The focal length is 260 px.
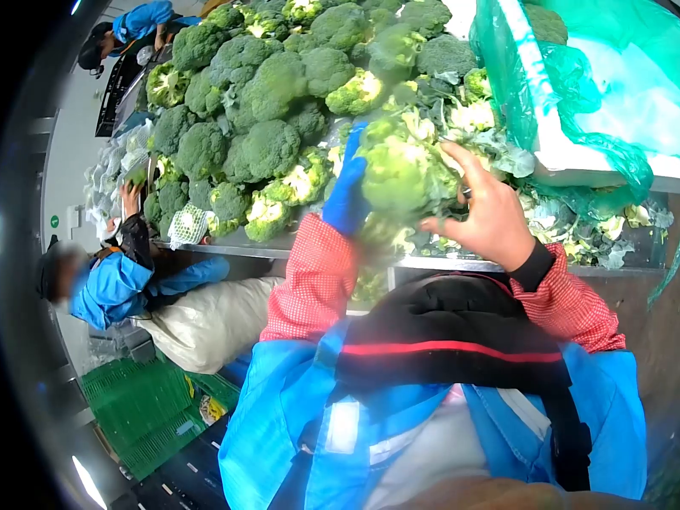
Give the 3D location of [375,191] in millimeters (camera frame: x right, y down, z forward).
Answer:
(40, -74, 298)

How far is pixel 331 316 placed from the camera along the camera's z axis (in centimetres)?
37.7

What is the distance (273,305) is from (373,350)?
0.195 metres

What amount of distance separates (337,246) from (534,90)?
1.055 feet

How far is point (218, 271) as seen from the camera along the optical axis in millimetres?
1199

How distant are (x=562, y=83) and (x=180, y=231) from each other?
0.950 m

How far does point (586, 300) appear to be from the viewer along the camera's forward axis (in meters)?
0.183

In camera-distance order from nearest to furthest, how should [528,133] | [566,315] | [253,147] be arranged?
[566,315] → [528,133] → [253,147]

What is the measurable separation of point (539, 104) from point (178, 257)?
124.7 cm

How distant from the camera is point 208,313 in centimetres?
111.2

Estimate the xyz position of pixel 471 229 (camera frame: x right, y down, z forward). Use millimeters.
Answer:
(134, -27, 243)

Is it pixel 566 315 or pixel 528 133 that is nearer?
pixel 566 315

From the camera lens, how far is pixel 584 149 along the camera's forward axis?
0.570 feet

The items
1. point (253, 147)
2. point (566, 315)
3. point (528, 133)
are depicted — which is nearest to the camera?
point (566, 315)

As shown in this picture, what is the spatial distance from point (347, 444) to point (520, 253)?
0.248 meters

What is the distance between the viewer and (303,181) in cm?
51.9

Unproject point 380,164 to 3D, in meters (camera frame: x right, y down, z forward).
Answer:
(0.043, -0.102, 0.278)

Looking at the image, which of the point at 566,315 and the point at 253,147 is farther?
the point at 253,147

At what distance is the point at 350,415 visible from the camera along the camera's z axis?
0.172m

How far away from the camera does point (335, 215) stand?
0.347 m

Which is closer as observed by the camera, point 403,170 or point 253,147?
point 403,170

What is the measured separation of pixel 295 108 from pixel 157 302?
3.525 feet

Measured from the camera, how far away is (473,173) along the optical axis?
0.741 ft
